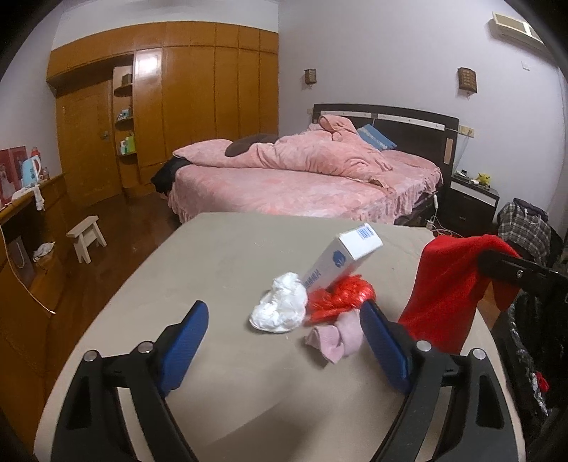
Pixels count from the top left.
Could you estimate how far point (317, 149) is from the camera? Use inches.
40.5 inches.
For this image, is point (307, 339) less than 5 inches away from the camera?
no
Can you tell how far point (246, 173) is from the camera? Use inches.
Somewhere near 41.6 inches.
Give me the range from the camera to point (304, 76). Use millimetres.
Somewhere near 2552 millimetres.
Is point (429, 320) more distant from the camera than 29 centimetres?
no
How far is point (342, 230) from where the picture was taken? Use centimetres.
Somewhere near 44.2 centimetres.
